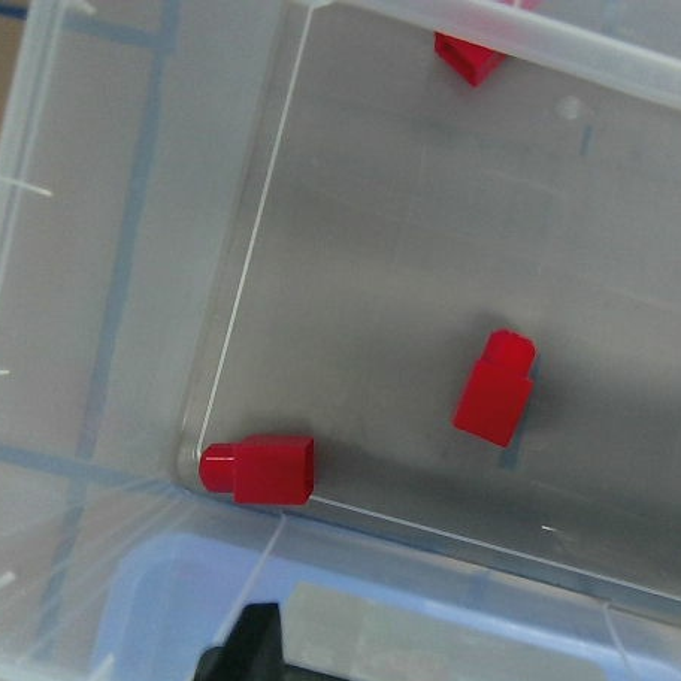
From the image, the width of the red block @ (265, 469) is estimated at 3 centimetres.
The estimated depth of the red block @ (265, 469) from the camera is 35 centimetres.
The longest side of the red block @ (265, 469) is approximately 6 centimetres.
